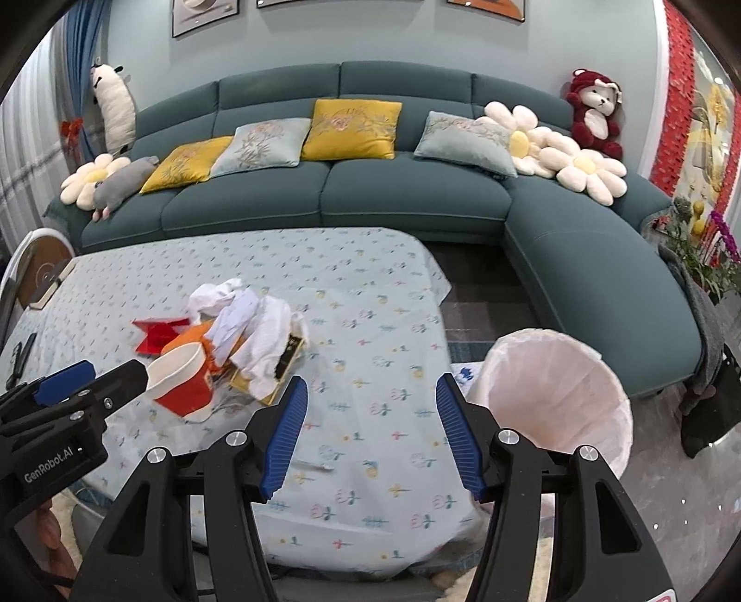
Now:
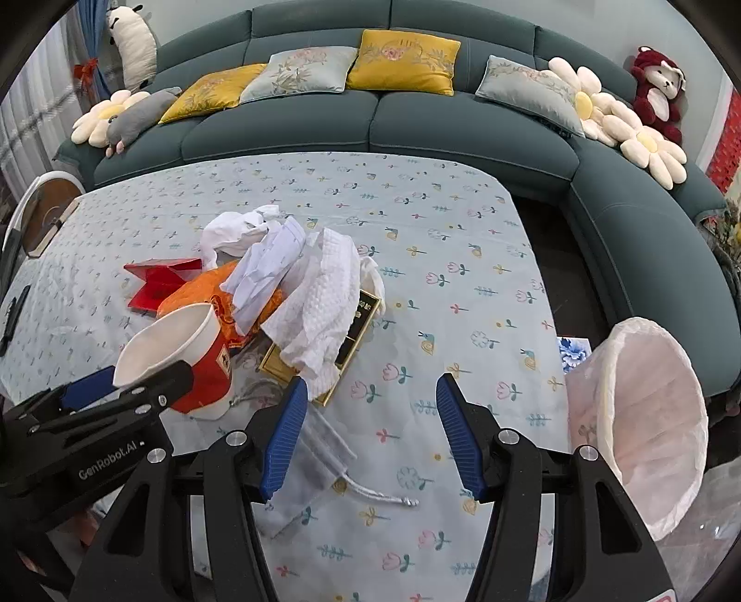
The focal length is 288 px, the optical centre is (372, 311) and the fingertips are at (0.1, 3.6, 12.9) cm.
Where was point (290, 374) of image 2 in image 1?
[246, 384]
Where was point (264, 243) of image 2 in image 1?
[231, 306]
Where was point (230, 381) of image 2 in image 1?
[212, 394]
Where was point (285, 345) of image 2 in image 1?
[244, 367]
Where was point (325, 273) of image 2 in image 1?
[264, 322]
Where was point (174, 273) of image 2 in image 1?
[171, 328]
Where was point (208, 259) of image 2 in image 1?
[194, 318]
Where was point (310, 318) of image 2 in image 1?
[255, 348]
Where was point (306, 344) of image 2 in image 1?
[254, 363]
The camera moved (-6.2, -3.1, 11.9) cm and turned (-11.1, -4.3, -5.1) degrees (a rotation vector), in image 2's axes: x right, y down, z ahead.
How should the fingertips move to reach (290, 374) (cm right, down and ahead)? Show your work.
In image 1: (246, 384)
Lens distortion: too large to triangulate
Depth by eye ~ 18.7 cm
Right of the camera ~ -5.5 cm
Down from the camera ~ 4.2 cm
Offset = (right, down, depth) - fingertips = (-5.5, 4.2, 18.7) - (0.1, 3.6, 12.9) = (-5.6, 0.6, 5.8) cm
If I closed now, would that point be between the fingertips? no
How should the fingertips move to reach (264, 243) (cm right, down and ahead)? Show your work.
In image 1: (231, 306)
Lens distortion: small
With the camera's turn undone = (231, 306) rotated by (11.1, 4.3, 5.1) degrees = (257, 239)
Disparity in x = 257 - 264 = -7 px, too small to triangulate
Depth by eye ~ 24.6 cm
Right of the camera ~ -9.9 cm
Down from the camera ~ -6.3 cm
Offset = (right, down, depth) - fingertips = (-9.9, -6.3, 24.6) - (0.1, 3.6, 12.9) = (-10.0, -9.9, 11.7) cm
If I closed now, would that point be between the fingertips? no
